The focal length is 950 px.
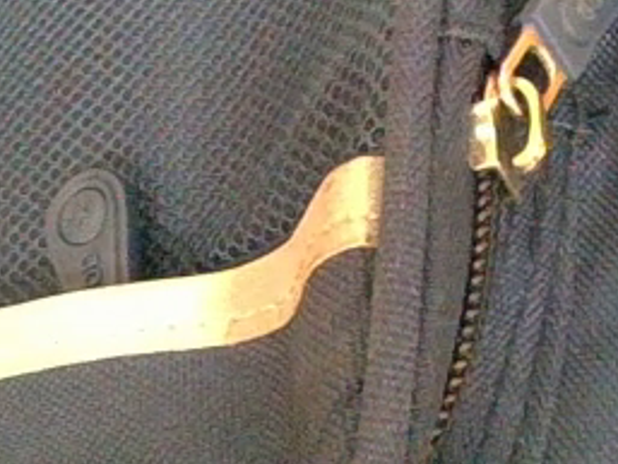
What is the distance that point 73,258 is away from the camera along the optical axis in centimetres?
12.9

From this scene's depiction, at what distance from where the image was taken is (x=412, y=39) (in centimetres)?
10.1

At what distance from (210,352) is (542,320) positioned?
40mm

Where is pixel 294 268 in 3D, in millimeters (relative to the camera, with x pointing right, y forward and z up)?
(-2, 111, -4)

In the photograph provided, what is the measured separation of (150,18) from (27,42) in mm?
21

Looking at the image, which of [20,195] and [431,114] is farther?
[20,195]

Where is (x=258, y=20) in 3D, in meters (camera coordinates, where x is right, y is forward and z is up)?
(-0.007, 0.125, 0.028)

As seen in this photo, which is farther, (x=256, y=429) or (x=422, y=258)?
(x=256, y=429)

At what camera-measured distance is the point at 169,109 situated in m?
0.129

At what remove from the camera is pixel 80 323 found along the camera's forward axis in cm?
12.6

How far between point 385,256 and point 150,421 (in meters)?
0.045

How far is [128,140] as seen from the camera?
13.0cm

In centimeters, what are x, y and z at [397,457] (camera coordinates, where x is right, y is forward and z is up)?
(0.8, 8.9, -2.1)

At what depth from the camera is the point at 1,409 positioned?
0.434 ft

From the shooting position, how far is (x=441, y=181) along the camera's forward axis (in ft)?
0.323

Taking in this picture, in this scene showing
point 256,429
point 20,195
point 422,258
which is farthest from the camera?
point 20,195

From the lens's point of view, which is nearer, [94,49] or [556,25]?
[556,25]

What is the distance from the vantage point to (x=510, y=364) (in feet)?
0.345

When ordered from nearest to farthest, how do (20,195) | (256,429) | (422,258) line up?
(422,258) → (256,429) → (20,195)

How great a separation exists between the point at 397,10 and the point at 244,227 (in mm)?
34

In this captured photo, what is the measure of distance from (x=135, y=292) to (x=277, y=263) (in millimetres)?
21

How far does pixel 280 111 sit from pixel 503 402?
4.4cm

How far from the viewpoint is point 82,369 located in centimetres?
12.6
